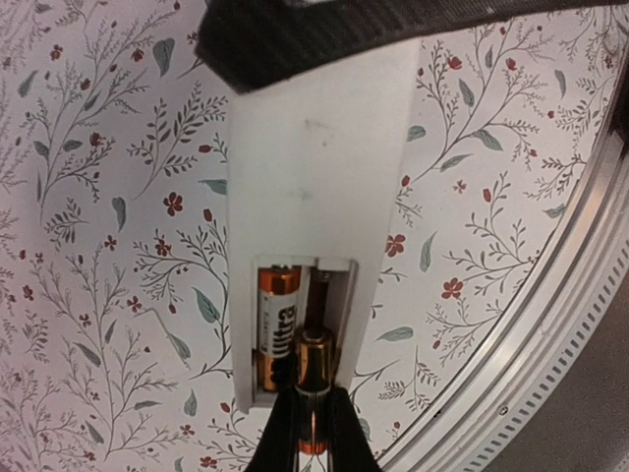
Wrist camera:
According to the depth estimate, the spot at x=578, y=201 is 24.2 cm from the camera.
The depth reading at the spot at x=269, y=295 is 7.7 cm.
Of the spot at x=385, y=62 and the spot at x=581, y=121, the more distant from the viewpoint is the spot at x=581, y=121.
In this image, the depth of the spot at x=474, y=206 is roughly 24.2 cm.
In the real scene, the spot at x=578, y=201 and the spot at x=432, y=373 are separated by 20.7 cm, point to point.
